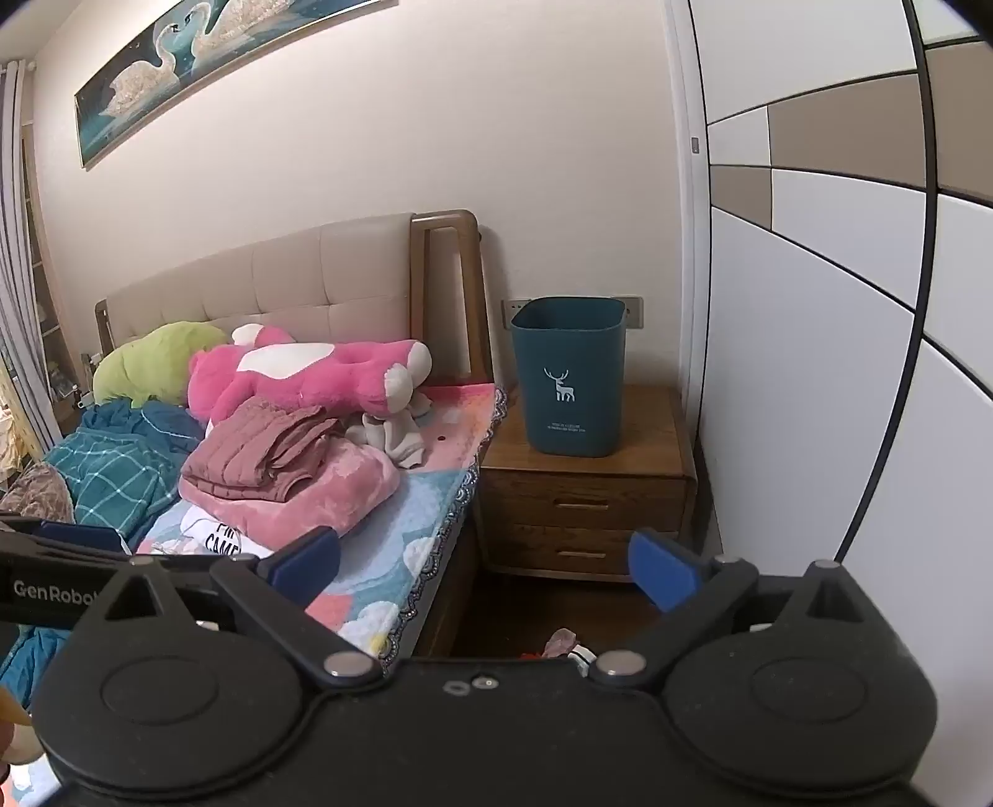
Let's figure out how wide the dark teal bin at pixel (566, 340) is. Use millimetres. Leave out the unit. 203
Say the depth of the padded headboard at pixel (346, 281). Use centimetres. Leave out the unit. 108.0
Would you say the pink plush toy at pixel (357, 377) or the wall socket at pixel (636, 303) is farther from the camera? wall socket
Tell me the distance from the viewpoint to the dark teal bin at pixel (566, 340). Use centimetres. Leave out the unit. 79.8
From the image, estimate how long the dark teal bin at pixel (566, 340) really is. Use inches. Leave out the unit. 13.4
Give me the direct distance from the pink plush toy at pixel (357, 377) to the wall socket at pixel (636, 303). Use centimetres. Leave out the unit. 68.7
